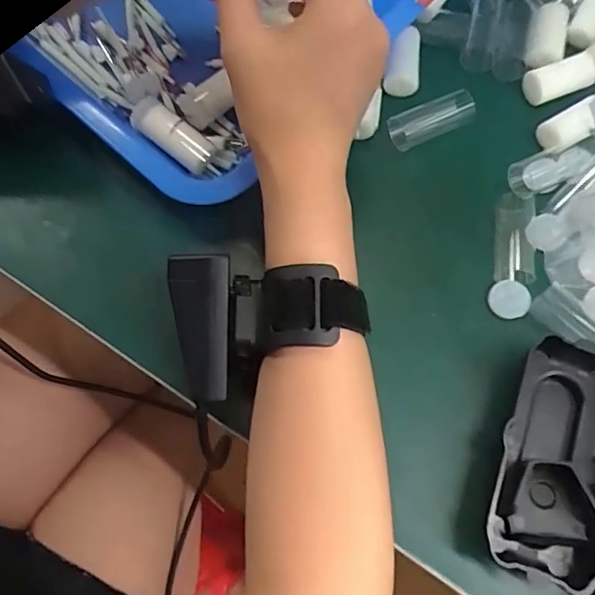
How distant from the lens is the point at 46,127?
310 mm

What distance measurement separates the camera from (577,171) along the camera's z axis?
31.7cm

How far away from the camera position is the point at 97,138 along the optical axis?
31.0cm

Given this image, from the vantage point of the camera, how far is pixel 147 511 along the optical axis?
1.378 feet

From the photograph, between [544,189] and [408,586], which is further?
[408,586]

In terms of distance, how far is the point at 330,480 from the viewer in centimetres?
25.2

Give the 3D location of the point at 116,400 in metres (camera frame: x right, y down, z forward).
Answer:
(-0.145, 0.083, 0.454)

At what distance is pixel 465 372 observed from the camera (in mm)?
295

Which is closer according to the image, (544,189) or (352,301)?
(352,301)

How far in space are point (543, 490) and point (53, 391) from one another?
35.3cm

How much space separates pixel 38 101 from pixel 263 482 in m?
0.229

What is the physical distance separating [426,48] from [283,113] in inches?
6.60

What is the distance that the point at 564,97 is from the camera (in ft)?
1.145

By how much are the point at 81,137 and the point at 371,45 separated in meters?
0.165

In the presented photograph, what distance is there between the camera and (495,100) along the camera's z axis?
0.358 metres

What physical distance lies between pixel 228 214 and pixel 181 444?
0.798ft

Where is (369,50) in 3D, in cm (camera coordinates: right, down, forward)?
(3.4, -11.5, 26.3)

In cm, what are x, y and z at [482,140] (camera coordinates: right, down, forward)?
(11.4, -9.7, 34.9)

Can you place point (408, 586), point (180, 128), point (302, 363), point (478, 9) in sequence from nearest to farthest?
point (302, 363), point (180, 128), point (478, 9), point (408, 586)

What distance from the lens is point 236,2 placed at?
0.275 metres

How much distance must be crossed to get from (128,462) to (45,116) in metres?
0.271

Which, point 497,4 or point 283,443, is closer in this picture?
point 283,443

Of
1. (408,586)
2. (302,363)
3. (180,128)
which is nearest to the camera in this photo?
(302,363)
